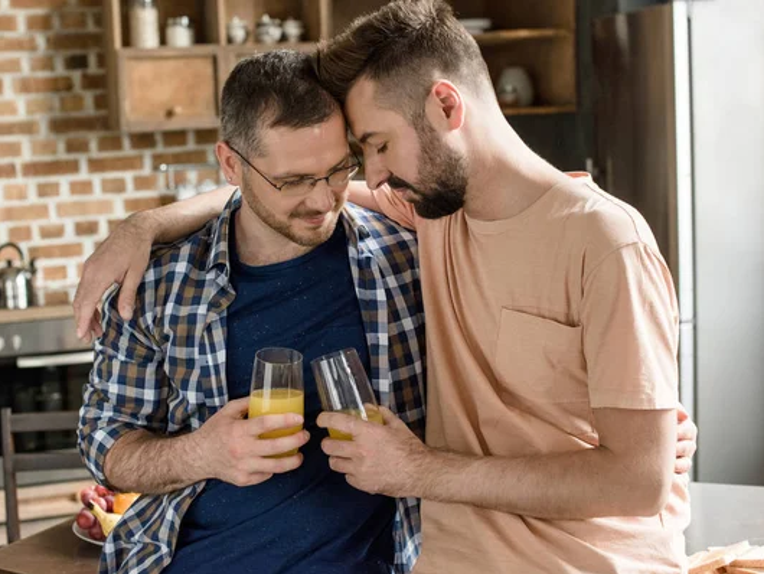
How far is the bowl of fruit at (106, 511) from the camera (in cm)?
237.9
